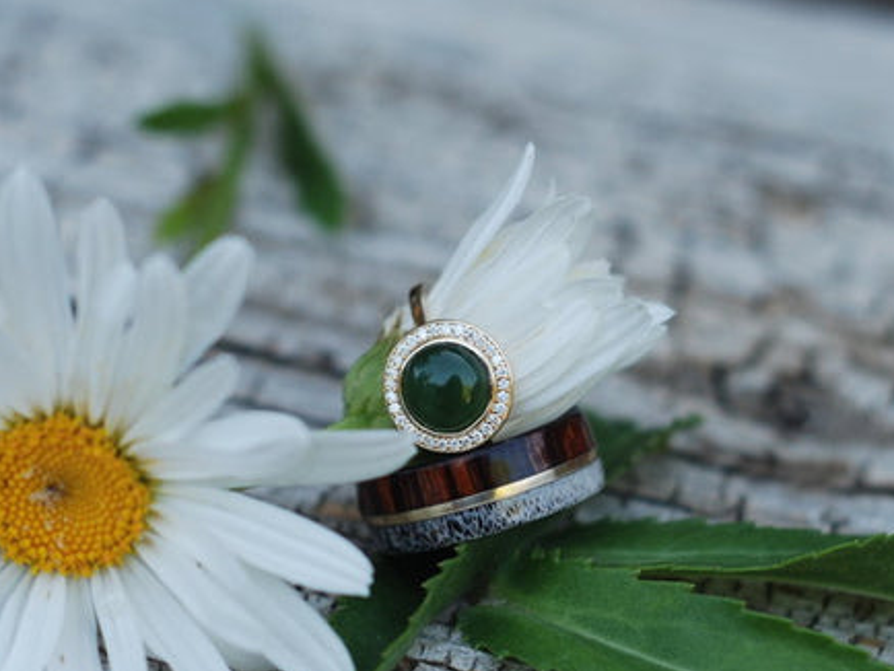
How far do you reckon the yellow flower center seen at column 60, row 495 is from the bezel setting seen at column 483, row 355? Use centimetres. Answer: roughly 4.0 cm
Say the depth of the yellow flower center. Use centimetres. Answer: 17.0 cm, roughly.
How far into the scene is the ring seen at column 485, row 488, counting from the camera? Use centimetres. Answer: Close to 17.4 cm.
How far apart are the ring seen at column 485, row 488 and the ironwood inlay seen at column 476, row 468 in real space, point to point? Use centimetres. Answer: Around 0.2 cm.
